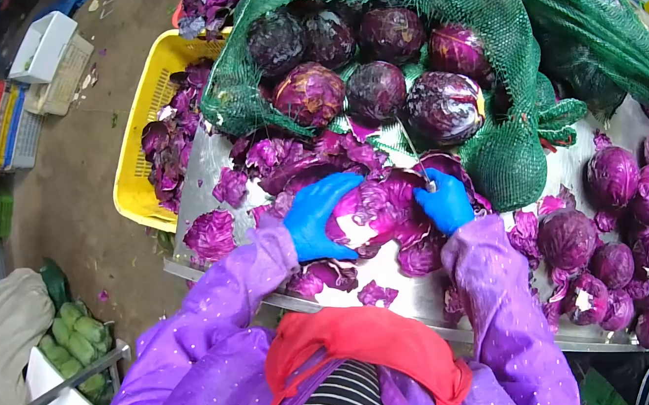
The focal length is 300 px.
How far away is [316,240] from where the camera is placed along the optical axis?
413 millimetres

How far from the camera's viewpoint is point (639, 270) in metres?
0.333

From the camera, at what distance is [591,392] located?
959mm

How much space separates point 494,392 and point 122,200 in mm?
988

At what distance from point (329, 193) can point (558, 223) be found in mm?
389

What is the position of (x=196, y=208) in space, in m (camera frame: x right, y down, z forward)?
(-0.243, 0.007, 0.538)

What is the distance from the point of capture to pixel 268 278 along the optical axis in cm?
36.9

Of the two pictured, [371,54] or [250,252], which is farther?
[371,54]

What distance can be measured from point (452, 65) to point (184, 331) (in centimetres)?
51.5

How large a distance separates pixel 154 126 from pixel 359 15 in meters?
0.763

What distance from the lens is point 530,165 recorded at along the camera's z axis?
14.26 inches

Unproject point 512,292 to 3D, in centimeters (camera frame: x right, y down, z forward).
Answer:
(22.2, 10.6, 29.9)

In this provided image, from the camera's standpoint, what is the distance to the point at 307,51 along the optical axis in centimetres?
46.5

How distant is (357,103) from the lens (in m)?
0.462

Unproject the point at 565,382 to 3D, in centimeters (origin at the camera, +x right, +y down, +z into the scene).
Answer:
(25.0, 18.9, 20.0)

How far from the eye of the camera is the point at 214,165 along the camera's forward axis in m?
0.537

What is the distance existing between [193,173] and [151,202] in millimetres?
478

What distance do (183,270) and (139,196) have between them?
57.1 centimetres

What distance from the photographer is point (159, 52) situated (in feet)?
2.509
